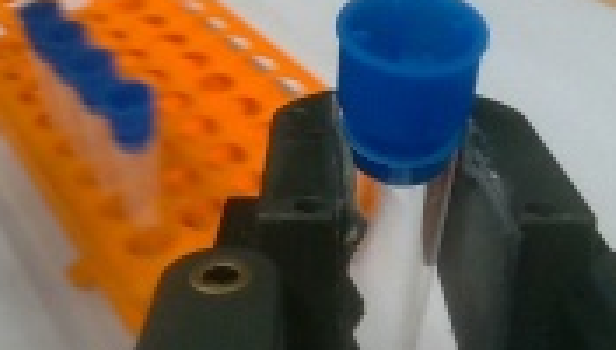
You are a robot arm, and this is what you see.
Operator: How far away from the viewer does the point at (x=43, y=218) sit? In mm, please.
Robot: 357
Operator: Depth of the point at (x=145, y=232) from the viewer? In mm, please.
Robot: 275
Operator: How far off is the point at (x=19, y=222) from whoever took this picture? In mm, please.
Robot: 355
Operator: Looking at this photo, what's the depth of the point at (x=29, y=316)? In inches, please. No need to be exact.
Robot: 13
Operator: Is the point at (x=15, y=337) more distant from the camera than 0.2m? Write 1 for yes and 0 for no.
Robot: 1
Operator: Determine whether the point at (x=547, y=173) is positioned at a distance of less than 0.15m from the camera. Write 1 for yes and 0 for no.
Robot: 1
